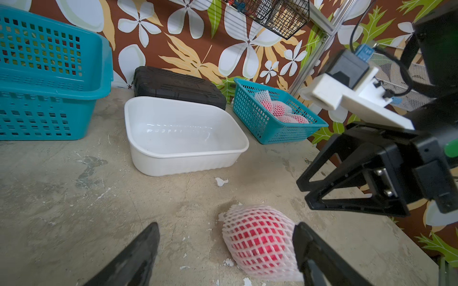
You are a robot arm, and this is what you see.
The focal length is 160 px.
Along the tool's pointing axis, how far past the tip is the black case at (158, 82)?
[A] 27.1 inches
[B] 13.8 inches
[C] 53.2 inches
[B] 13.8 inches
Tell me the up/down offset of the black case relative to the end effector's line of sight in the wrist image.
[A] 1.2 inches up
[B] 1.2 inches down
[A] 1.2 inches up
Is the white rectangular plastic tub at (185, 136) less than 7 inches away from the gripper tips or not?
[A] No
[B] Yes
[A] No
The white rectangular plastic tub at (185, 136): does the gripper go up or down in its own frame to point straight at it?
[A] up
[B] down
[B] down
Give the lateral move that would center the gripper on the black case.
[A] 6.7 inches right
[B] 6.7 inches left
[B] 6.7 inches left
